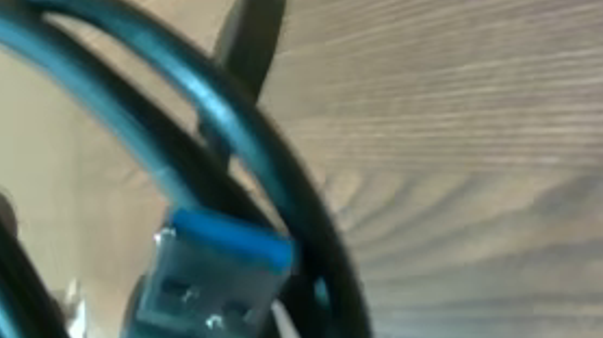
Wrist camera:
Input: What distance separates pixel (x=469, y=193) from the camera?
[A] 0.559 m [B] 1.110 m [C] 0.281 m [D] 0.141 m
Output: C
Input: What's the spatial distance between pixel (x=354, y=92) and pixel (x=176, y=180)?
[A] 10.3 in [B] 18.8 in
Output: A
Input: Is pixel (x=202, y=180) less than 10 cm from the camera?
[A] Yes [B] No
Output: A
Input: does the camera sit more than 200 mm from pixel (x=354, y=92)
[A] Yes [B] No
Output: A
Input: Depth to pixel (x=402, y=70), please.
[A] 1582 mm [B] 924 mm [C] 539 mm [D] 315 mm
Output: D
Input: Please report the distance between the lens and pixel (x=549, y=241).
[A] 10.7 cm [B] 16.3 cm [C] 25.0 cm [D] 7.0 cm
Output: C
